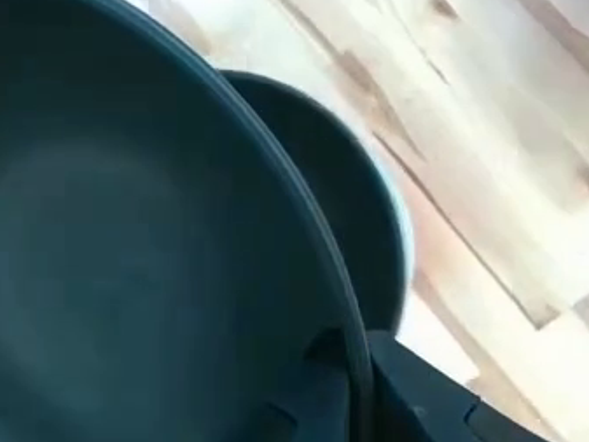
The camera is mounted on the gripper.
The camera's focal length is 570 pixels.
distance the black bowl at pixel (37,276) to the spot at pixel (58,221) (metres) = 0.015
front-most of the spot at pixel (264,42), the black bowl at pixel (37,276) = black bowl at pixel (37,276)
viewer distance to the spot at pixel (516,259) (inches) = 13.9
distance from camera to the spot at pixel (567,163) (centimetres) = 34.5
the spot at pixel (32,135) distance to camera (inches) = 5.1
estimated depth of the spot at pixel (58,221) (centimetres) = 13.7
